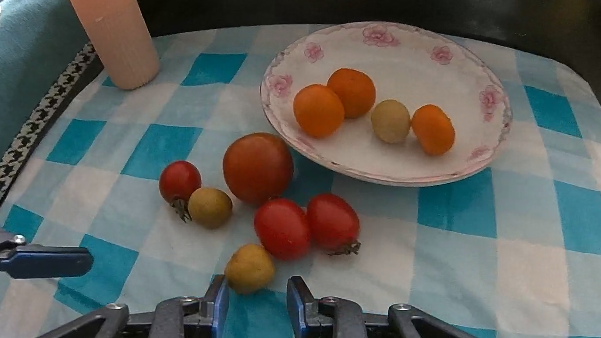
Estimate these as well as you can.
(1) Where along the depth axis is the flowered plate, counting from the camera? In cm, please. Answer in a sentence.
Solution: Its depth is about 23 centimeters.
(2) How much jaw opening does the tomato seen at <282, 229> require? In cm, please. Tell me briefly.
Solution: roughly 3 centimeters
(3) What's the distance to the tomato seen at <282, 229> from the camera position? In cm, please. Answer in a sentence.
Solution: The tomato seen at <282, 229> sits about 17 centimeters away.
